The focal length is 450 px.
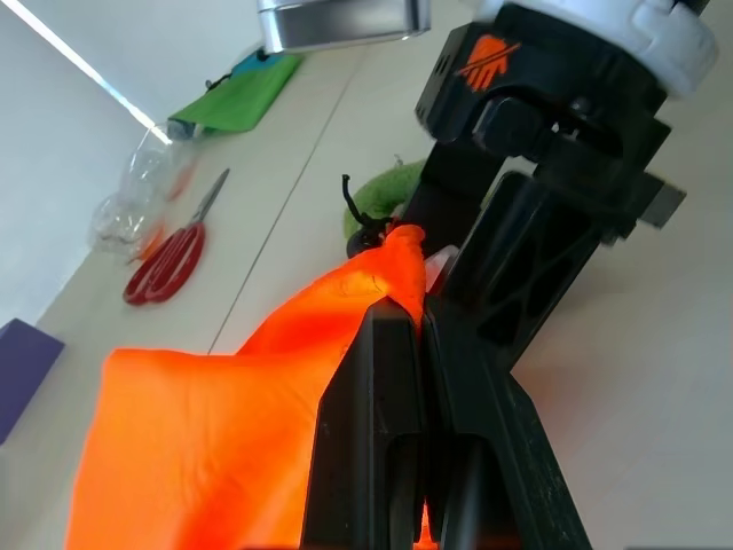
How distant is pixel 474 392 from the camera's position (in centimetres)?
6.4

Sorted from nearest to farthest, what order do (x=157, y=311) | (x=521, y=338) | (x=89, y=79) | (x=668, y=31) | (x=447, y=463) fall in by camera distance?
(x=447, y=463) → (x=668, y=31) → (x=521, y=338) → (x=157, y=311) → (x=89, y=79)

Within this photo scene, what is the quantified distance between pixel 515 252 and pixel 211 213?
37.8 centimetres

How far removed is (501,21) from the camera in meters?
0.10

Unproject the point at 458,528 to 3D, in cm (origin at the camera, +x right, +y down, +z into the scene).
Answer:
(1.3, 3.4, 6.1)

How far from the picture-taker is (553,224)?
0.343ft

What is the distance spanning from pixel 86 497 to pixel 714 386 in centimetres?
22.1

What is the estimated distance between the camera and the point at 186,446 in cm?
14.6

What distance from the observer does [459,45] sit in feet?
0.35

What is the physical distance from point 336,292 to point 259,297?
17.1cm

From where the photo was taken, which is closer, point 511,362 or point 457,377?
point 457,377

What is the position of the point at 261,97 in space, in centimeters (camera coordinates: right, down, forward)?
(-12.2, -21.3, 53.4)

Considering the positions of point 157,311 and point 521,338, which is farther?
point 157,311

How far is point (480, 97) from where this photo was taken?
10.1 cm

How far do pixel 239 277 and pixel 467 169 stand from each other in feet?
0.72

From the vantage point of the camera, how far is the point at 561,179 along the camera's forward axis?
0.10 meters

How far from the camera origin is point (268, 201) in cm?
36.9

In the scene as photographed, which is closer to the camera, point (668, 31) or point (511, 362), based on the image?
point (668, 31)

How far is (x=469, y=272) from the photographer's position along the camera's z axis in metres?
0.12

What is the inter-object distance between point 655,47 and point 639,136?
0.02m

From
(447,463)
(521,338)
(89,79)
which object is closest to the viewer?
(447,463)

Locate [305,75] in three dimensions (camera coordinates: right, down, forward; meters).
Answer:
(-0.069, -0.233, 0.519)

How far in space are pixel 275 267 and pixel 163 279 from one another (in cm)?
15.4
